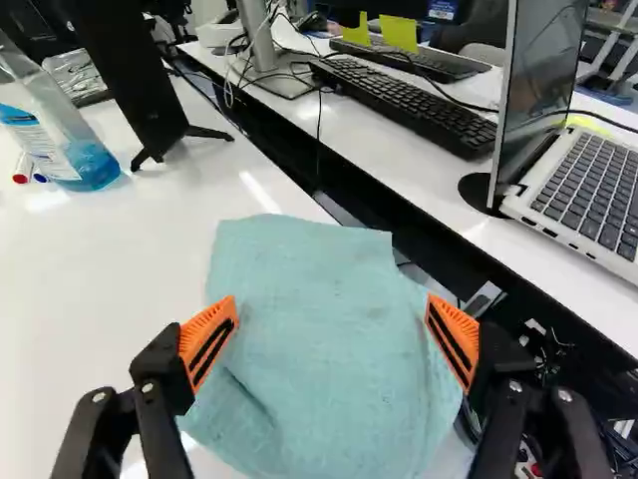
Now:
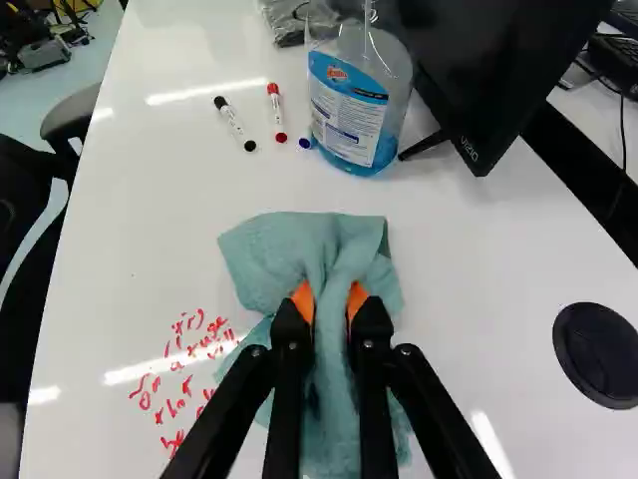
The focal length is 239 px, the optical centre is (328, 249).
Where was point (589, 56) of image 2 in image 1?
[312, 75]
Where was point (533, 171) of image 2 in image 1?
[247, 156]
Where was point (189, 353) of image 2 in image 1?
out of view
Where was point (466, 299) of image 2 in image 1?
[151, 259]
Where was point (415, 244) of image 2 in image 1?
[119, 230]
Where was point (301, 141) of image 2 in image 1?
[36, 176]
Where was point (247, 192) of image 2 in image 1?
out of view
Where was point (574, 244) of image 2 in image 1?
[263, 196]
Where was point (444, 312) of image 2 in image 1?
[126, 275]
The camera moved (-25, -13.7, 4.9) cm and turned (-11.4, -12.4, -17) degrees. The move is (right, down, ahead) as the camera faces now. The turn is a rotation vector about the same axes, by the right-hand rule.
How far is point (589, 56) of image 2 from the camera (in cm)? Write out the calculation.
Match in image 1: (312, 75)
Lens distortion: too large to triangulate
Depth by eye ≈ 38.4 cm
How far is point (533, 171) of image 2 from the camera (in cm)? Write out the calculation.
Match in image 1: (247, 156)
Lens distortion: small
With the camera's turn undone = (247, 156) rotated by (11.4, 12.4, 17) degrees = (335, 87)
Shift in x = 335 - 533 = -198 px
Pixels from centre = 335 - 328 = 7 px
Depth = (focal length × move right - pixels from centre × move ahead) / shift = (239 × (-25) - 7 × 4.9) / (-198) = (-5975 - 34.3) / (-198) = -6009.3 / (-198) = 30.4 cm
